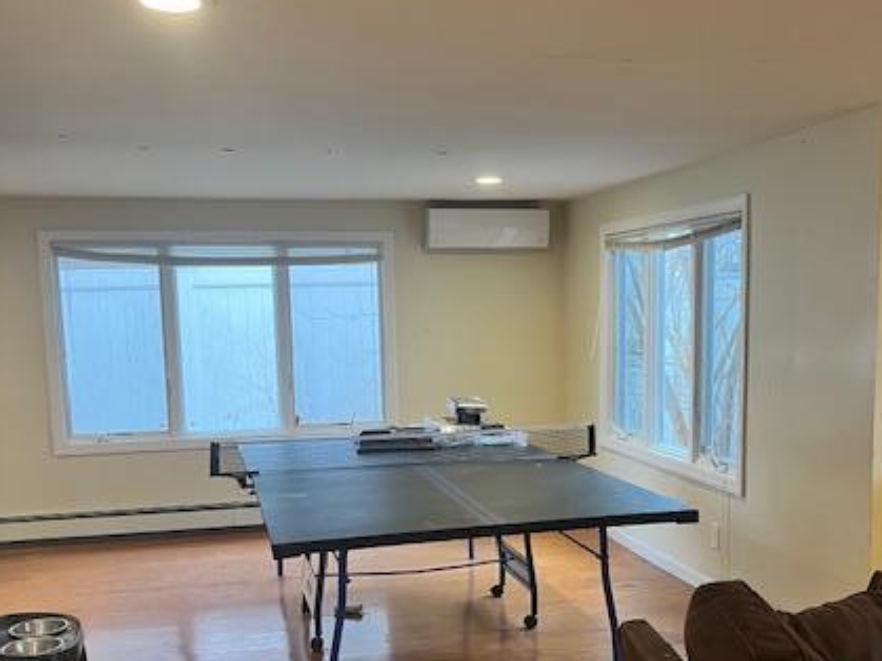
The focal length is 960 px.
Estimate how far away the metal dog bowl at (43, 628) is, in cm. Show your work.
Edges: (9, 627), (71, 624)
Actual size ≈ 24.3 cm
Size in pixels = √((71 − 9)² + (627 − 624)²) = 62 px
Distance = focal length × actual size ÷ size in pixels = 960 × 24.3 ÷ 62 = 376.3 cm
